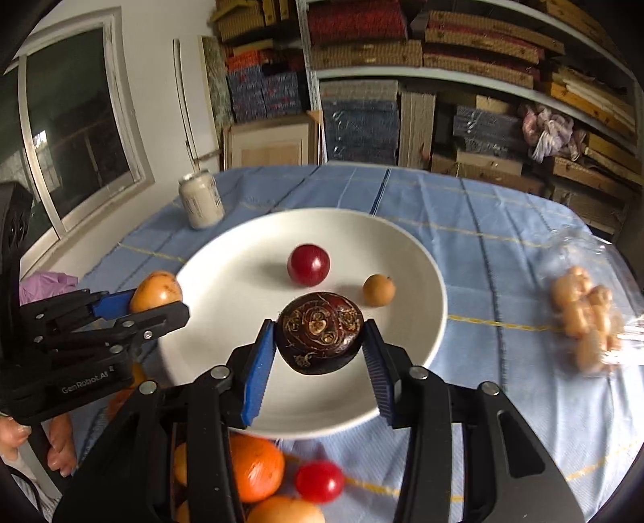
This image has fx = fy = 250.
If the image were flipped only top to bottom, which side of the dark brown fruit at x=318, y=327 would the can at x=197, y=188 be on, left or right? left
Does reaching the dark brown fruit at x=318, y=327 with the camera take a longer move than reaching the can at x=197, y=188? no
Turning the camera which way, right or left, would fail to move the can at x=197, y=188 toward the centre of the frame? right
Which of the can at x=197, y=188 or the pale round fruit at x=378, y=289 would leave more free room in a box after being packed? the pale round fruit
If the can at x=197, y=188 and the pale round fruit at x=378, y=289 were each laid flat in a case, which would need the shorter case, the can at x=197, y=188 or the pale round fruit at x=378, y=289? the pale round fruit
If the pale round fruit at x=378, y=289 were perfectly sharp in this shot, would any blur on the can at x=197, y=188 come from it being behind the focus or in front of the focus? behind the focus
